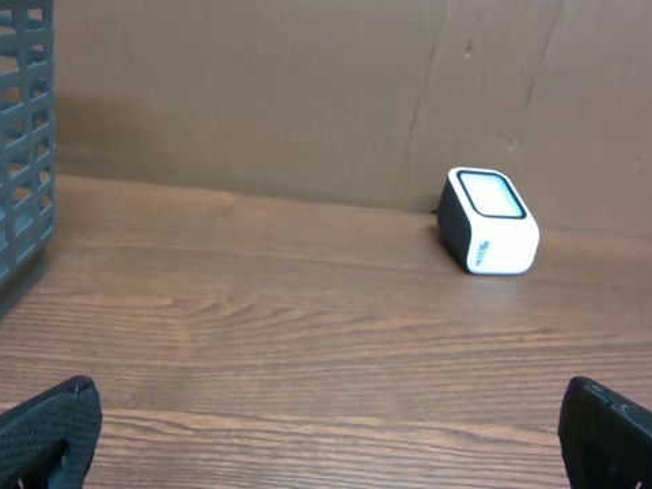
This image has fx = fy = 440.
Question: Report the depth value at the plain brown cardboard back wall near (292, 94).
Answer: 566 millimeters

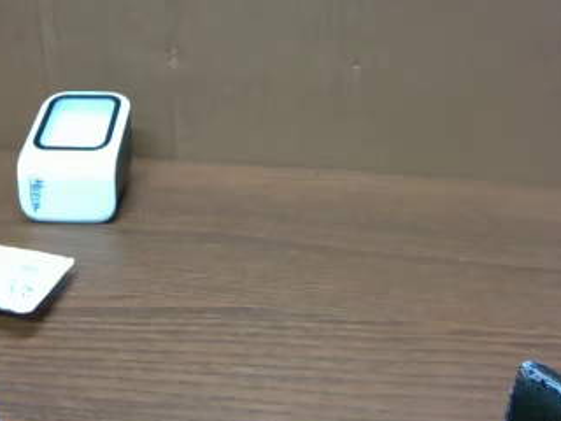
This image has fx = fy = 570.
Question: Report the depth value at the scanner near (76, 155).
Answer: 495 millimeters

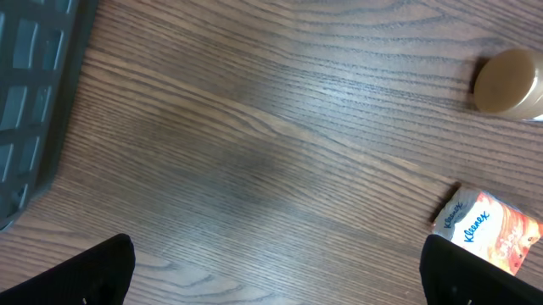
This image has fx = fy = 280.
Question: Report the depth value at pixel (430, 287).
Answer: 82 millimeters

